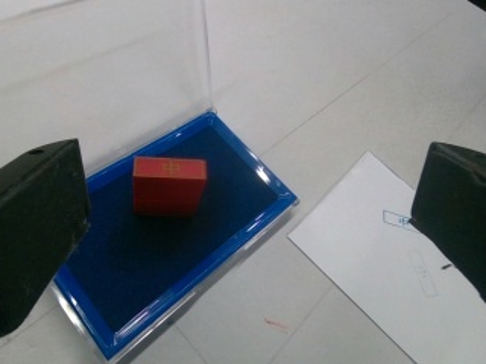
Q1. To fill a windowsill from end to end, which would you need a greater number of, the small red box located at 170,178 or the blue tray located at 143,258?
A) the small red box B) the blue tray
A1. A

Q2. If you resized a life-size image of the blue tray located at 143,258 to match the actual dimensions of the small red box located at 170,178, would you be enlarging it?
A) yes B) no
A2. B

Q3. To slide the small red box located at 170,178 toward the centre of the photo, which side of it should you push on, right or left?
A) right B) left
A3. B

